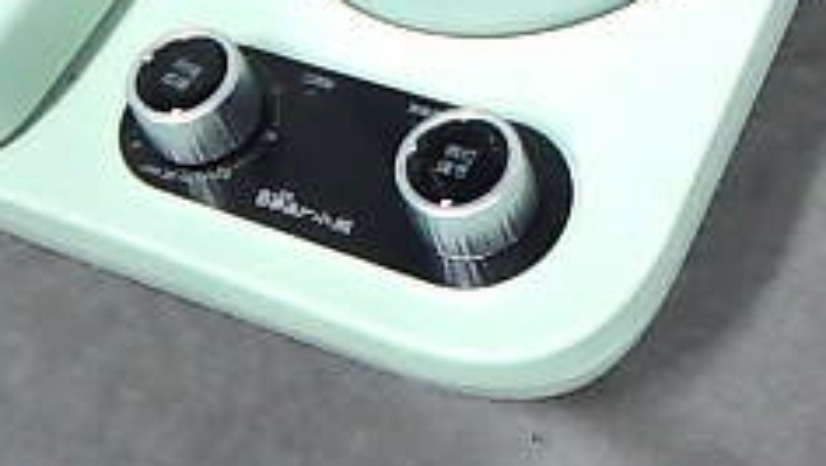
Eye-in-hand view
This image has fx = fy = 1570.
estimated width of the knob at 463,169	32 mm
